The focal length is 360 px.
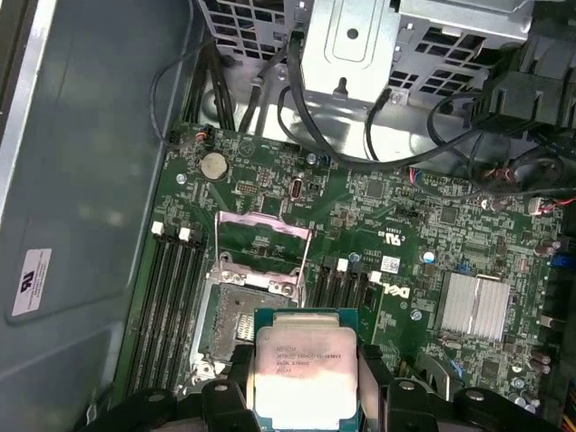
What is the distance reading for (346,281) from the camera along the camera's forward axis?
0.864ft

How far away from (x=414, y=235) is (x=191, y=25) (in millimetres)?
233

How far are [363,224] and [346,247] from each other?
2.1 cm

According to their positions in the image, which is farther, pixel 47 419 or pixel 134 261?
pixel 134 261

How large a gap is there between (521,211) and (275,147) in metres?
0.192

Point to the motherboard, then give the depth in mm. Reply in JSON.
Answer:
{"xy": [405, 225], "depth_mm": 271}

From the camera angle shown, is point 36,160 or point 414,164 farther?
point 414,164

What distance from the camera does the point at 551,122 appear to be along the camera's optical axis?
7.82 inches

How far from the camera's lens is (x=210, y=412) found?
9.3cm

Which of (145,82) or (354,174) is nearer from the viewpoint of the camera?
(145,82)

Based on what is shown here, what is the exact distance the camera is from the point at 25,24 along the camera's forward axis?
0.423ft

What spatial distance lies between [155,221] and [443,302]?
8.50 inches

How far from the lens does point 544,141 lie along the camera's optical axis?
0.684 ft

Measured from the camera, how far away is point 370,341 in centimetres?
26.5

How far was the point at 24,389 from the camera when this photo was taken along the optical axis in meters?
0.175

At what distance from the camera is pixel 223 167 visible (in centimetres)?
27.0

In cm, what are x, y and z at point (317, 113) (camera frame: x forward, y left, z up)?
(29.1, -2.3, 8.2)

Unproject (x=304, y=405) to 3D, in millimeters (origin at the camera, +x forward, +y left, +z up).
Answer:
(151, -7, -80)
